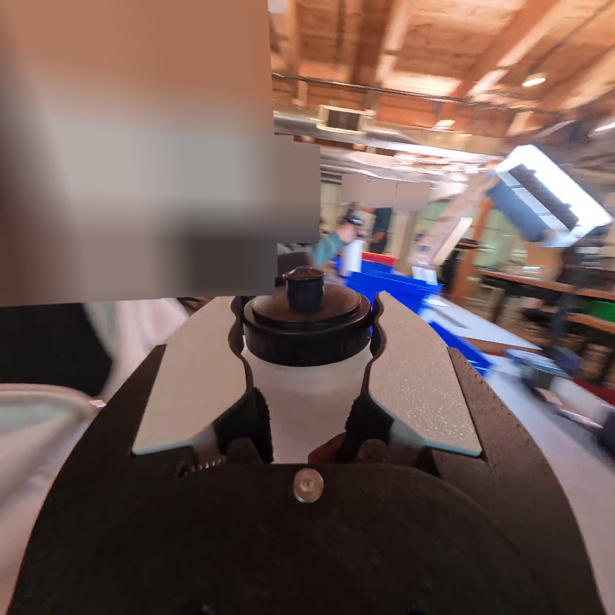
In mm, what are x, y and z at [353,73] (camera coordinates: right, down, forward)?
(717, -3617, 3994)

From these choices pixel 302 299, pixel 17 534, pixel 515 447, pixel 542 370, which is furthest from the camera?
pixel 542 370

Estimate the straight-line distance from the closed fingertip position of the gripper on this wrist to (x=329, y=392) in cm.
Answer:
27.2

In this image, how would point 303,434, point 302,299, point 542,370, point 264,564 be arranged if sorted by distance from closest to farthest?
point 264,564, point 302,299, point 303,434, point 542,370

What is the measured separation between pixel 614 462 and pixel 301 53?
5168 millimetres

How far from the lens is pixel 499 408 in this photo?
0.070m

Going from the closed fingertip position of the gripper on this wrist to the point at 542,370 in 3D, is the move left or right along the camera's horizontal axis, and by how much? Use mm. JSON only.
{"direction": "right", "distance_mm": 482}

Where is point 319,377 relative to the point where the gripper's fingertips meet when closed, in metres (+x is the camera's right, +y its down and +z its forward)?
(0.020, 0.118, 0.263)

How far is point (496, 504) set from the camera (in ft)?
0.168

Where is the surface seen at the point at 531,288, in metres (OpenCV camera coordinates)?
(1.881, -0.163, 2.170)

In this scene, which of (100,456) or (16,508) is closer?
(100,456)

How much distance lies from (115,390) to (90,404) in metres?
0.051

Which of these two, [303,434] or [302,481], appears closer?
[302,481]

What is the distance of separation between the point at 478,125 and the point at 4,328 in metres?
5.852

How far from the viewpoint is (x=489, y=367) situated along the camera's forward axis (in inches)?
15.34

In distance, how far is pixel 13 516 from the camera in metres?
0.175

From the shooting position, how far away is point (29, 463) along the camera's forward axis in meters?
0.165

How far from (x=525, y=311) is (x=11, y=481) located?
3.519 meters

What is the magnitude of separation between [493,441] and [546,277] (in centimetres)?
325.8

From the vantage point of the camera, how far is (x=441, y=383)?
0.251ft

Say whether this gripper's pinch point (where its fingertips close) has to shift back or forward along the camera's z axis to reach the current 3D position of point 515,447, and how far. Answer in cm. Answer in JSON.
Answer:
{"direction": "back", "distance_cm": 8.4}

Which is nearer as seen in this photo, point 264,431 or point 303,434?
point 264,431

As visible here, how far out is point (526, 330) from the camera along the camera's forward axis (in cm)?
348.0

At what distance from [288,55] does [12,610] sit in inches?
179.88

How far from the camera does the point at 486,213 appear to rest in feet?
15.646

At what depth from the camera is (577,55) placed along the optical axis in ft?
9.958

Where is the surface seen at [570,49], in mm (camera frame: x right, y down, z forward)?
(3039, -2976, 2977)
